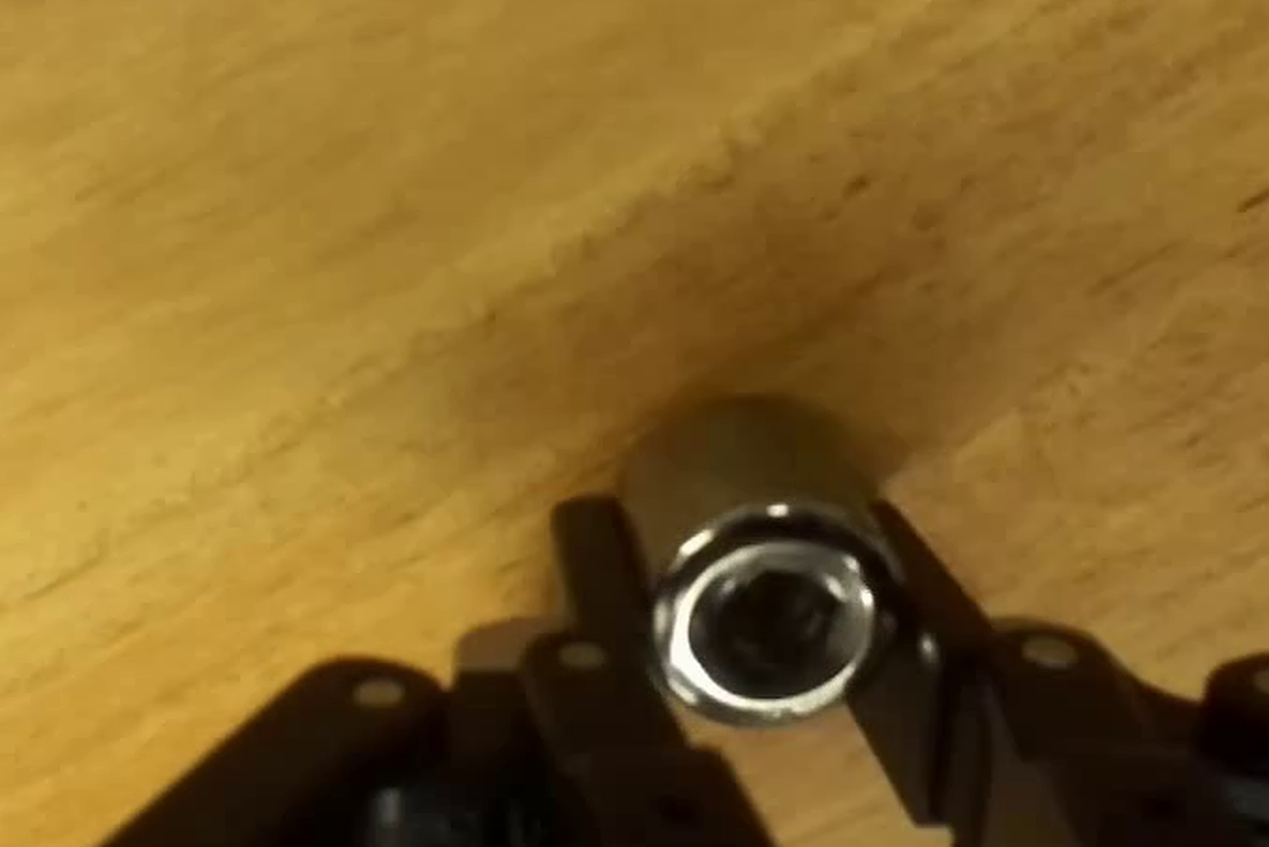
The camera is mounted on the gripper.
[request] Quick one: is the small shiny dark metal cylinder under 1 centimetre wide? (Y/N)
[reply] N
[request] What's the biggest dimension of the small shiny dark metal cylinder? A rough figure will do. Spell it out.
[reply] Four centimetres
